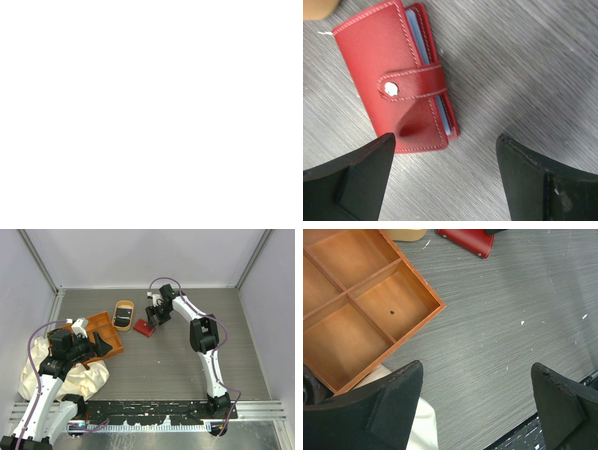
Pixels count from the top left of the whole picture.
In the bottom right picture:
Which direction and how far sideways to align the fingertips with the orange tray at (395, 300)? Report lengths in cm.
12.6 cm to the left
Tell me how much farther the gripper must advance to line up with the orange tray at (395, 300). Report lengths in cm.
about 15.9 cm
